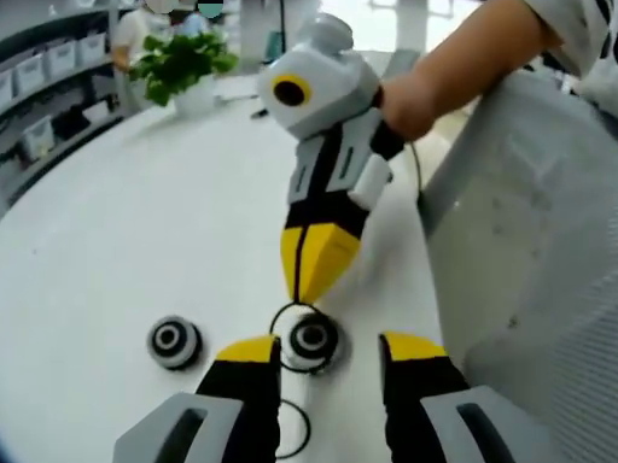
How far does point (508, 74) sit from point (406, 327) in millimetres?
274

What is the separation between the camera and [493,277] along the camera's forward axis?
0.577 ft

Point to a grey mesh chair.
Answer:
[560,285]

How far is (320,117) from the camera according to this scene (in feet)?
0.565

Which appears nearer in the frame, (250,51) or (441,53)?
(441,53)

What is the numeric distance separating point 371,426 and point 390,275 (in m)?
0.128

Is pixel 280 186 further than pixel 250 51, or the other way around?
pixel 250 51

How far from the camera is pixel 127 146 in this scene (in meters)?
0.577

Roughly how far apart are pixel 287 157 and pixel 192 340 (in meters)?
0.318

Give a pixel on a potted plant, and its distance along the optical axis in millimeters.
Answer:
(180,59), 549 millimeters

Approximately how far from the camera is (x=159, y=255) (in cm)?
24.4

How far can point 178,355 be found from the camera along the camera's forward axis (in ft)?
0.476

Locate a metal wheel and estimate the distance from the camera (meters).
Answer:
[313, 339], 0.154 meters

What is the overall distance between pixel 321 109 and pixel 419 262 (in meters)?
0.159

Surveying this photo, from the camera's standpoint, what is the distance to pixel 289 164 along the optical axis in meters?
0.382

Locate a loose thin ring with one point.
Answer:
[289,429]

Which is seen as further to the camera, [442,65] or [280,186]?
[280,186]

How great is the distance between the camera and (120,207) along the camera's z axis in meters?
0.324

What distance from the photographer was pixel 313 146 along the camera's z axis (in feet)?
0.638

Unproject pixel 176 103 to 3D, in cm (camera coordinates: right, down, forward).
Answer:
(-43.1, -40.1, 66.9)

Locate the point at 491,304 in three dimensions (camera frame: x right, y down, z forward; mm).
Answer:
(148, 62, 166)
